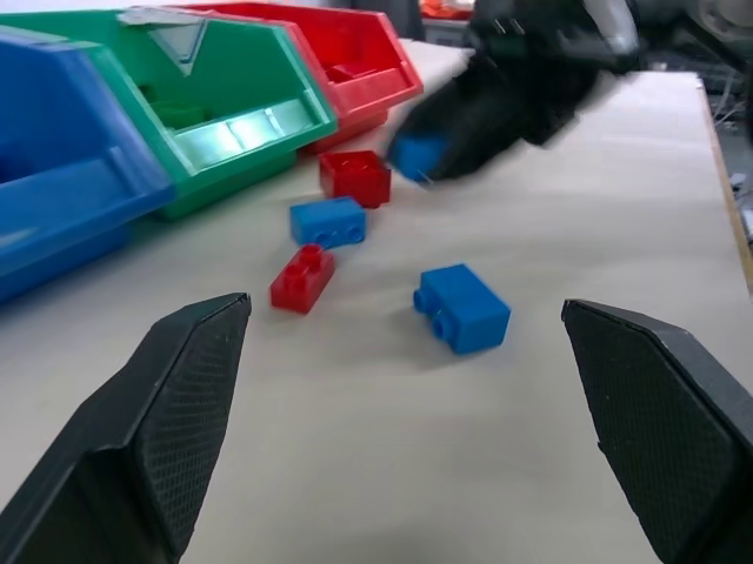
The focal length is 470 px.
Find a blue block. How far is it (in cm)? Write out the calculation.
Pixel: (468, 317)
Edges: (422, 274), (497, 346)
Apparent size = sqrt((497 - 422)^2 + (346 - 274)^2) = 104 px
Physical size ≈ 3.9 cm
Distance from the camera = focal length * physical size / apparent size = 470 * 3.9 / 104 = 17.6 cm
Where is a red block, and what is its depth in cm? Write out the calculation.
Pixel: (299, 284)
Edges: (285, 268), (320, 292)
Apparent size = sqrt((320 - 285)^2 + (292 - 268)^2) = 42 px
Physical size ≈ 1.7 cm
Distance from the camera = focal length * physical size / apparent size = 470 * 1.7 / 42 = 19.0 cm
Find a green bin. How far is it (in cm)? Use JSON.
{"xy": [173, 88], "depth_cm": 32.8}
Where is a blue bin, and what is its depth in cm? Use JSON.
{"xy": [79, 173], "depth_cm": 17.2}
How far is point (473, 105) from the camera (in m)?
0.200
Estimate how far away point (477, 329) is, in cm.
16.2
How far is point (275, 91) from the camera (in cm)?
29.3
